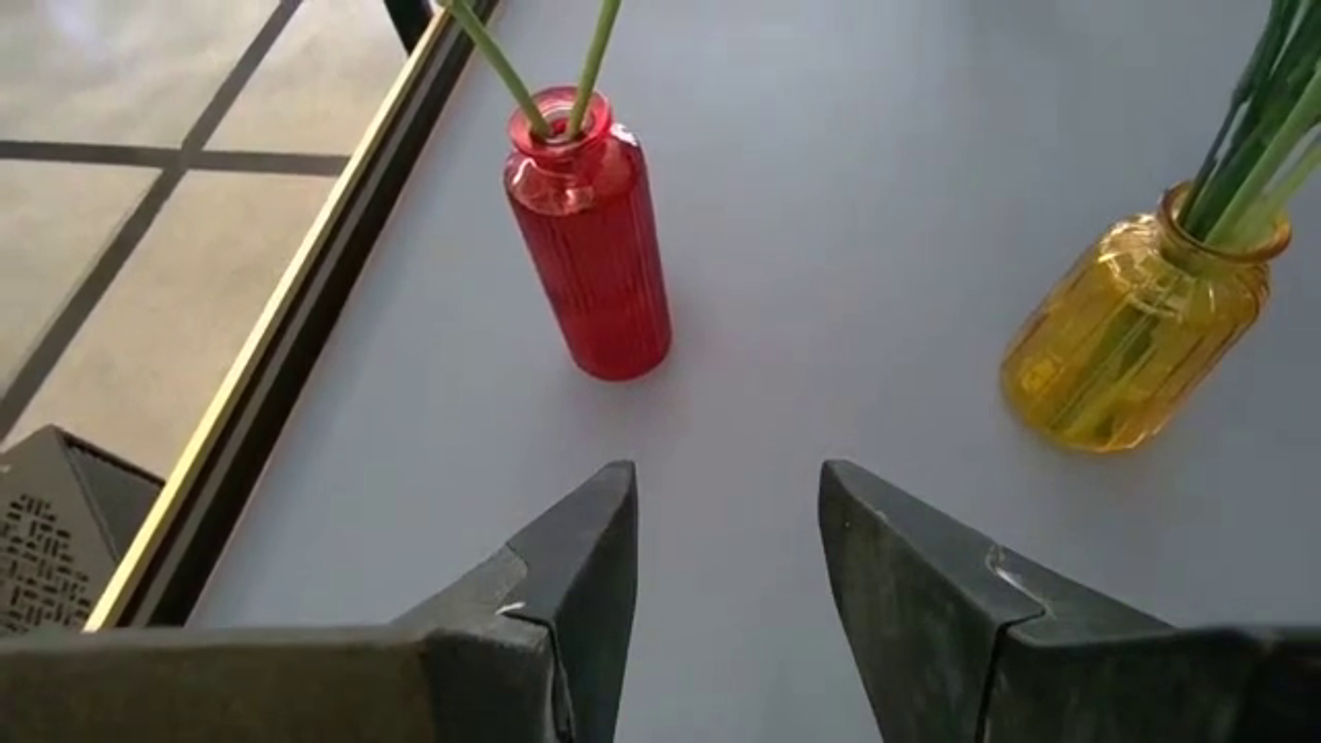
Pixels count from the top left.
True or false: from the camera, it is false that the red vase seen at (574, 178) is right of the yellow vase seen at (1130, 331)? true
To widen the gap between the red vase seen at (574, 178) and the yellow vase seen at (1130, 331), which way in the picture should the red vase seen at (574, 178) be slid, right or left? left
